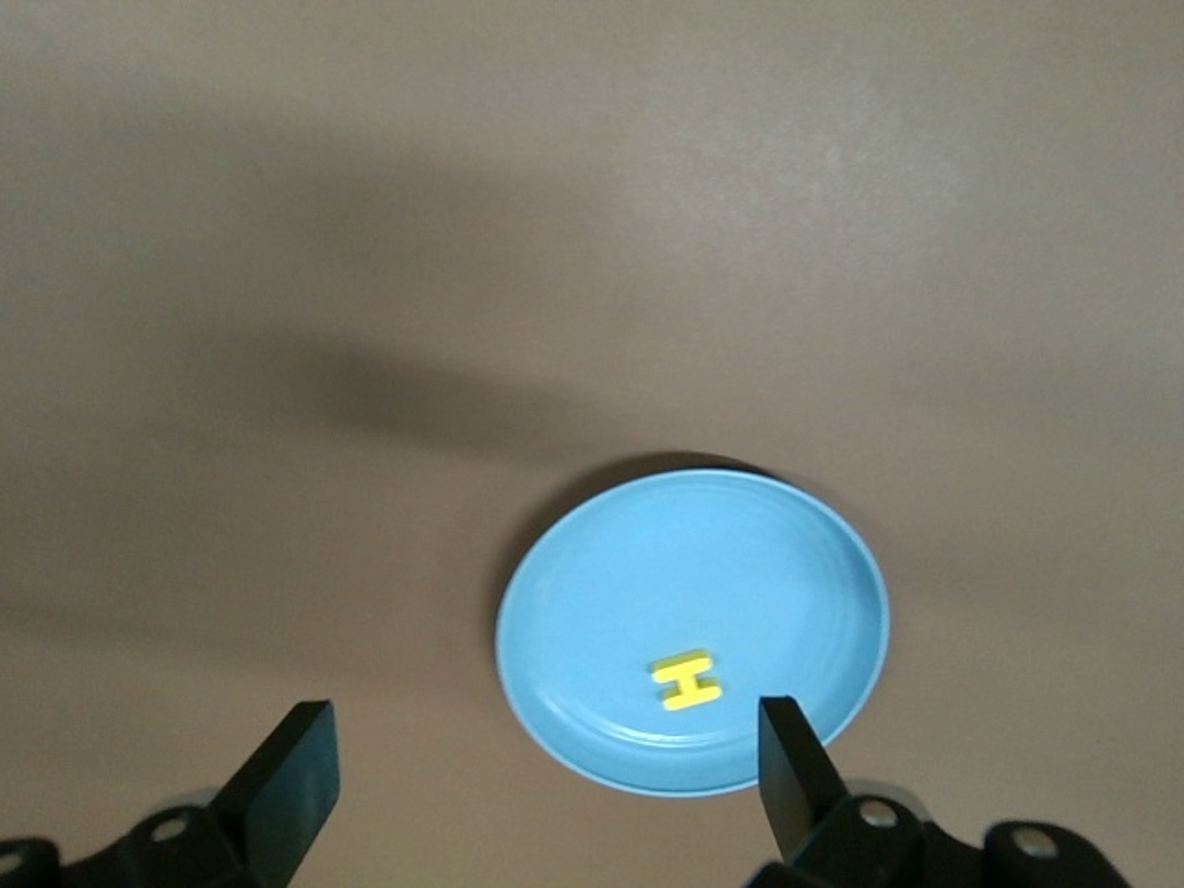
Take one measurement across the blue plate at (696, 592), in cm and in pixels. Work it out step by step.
Real span ~ 19.7 cm
Opposite edges: (523, 724), (857, 537)
Apparent span = sqrt((857 - 523)**2 + (724 - 537)**2) = 383 px
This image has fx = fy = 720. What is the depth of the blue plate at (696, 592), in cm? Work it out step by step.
Distance = focal length * real span / apparent span = 720 * 19.7 / 383 = 37.0 cm
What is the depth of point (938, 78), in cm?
29.4
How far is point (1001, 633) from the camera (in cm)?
39.1
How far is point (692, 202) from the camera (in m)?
0.309
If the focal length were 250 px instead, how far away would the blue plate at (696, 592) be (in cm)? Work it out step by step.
Distance = focal length * real span / apparent span = 250 * 19.7 / 383 = 12.9 cm
